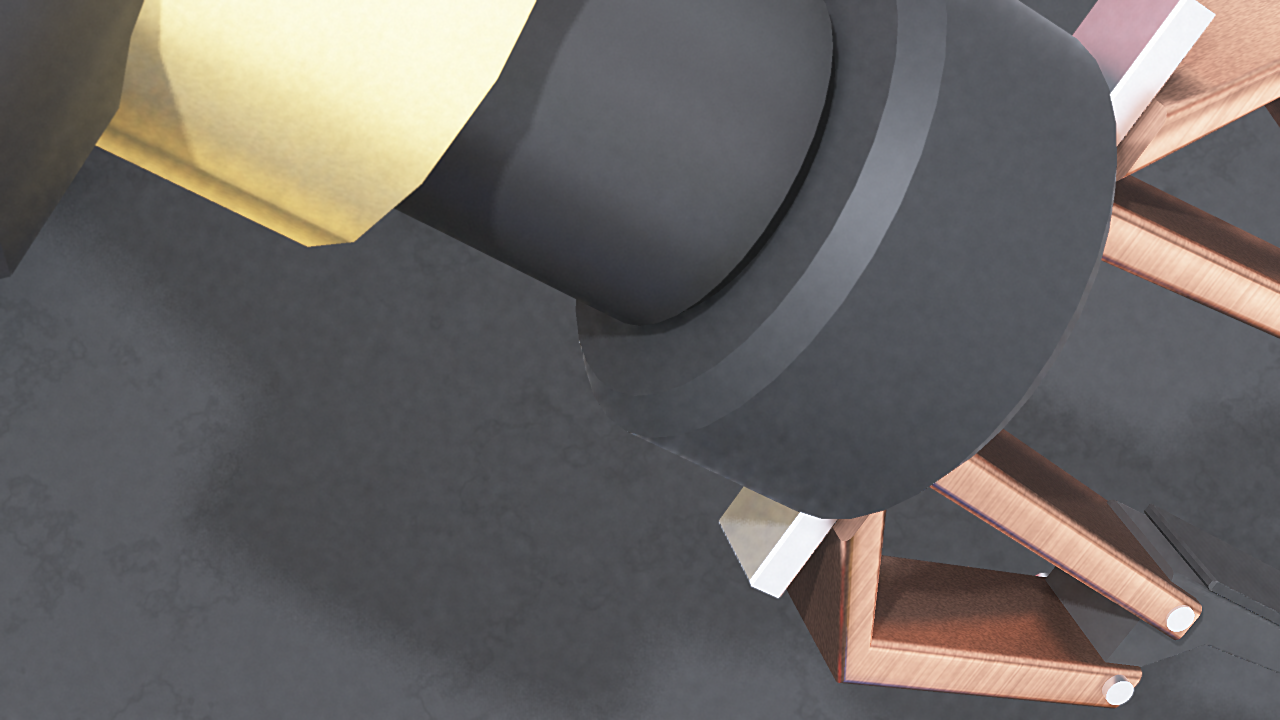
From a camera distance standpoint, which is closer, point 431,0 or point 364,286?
point 431,0

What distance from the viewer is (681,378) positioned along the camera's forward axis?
263 millimetres

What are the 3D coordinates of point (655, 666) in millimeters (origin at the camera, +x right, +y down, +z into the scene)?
(4, 81, 553)

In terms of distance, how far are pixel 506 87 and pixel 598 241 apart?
2.5cm

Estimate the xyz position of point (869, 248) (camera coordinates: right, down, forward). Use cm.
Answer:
(2.7, -1.3, 24.6)

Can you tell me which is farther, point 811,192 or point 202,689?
point 202,689

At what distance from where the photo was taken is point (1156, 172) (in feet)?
1.984

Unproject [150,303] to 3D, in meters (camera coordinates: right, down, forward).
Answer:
(-0.138, -0.016, 0.592)

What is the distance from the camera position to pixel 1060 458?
573mm

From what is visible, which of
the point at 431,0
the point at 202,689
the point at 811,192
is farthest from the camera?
the point at 202,689

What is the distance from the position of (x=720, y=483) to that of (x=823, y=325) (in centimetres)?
32.5

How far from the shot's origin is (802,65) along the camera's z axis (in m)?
0.255

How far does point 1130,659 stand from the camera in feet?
1.062

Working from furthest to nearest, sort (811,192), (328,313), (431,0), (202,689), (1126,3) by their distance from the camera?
(328,313) → (202,689) → (1126,3) → (811,192) → (431,0)

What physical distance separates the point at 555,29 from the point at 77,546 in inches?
14.51

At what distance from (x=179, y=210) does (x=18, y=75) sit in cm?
41.0

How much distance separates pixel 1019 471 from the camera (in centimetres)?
30.6

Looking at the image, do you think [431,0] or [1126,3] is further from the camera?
[1126,3]

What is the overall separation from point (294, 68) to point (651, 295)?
59 mm

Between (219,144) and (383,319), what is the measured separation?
360mm

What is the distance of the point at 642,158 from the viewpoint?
0.807 ft

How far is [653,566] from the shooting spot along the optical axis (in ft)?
1.847

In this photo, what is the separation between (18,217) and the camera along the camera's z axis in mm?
211
